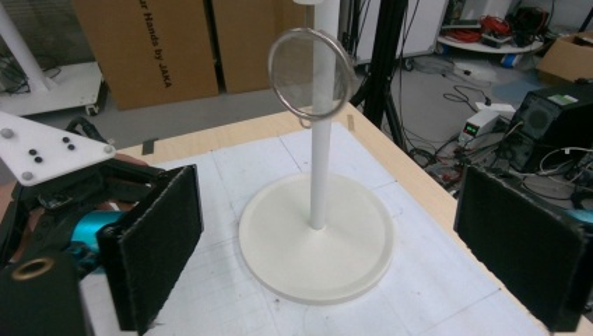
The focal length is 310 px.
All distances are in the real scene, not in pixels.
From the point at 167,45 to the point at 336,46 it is 1.75 metres.
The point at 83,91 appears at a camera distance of 1.82 metres.
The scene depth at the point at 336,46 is 0.21 metres.
